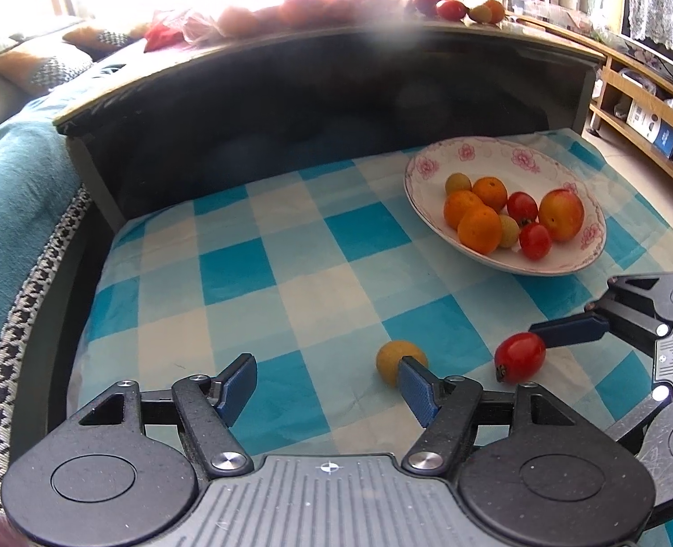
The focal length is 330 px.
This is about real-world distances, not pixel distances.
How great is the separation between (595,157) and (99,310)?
54.9 centimetres

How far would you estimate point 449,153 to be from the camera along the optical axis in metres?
0.29

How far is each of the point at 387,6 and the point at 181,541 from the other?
0.38 m

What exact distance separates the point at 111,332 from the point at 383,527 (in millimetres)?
241

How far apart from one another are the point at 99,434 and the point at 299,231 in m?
0.23

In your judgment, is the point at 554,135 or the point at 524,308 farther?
the point at 554,135

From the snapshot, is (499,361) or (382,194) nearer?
(499,361)

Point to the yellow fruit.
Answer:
(396,360)

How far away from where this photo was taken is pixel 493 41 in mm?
246

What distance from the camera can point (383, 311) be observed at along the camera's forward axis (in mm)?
215

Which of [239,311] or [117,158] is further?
[117,158]

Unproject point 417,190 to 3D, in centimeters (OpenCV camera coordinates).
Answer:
(6.6, -6.8, 26.0)

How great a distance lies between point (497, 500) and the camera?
0.05 metres

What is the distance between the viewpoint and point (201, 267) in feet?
0.82

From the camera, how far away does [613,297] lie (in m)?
0.14

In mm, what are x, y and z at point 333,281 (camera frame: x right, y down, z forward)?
(-2, 6, 234)

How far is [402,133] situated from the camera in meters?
0.32

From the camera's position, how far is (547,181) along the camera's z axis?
268 mm
